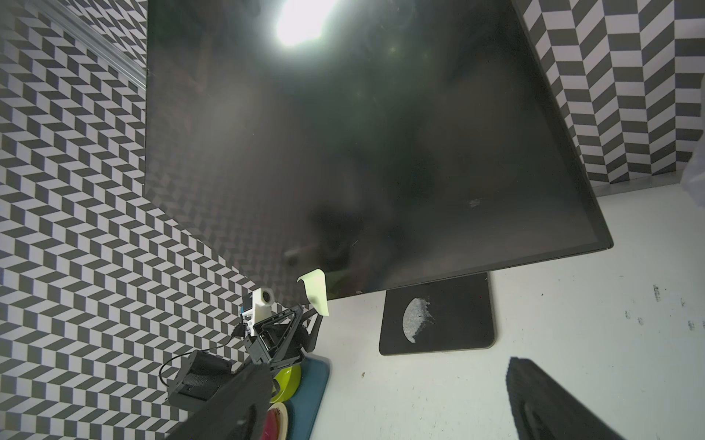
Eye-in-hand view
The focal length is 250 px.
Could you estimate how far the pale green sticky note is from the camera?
Roughly 397 millimeters from the viewpoint.
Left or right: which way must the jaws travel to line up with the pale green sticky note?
The pale green sticky note? left.
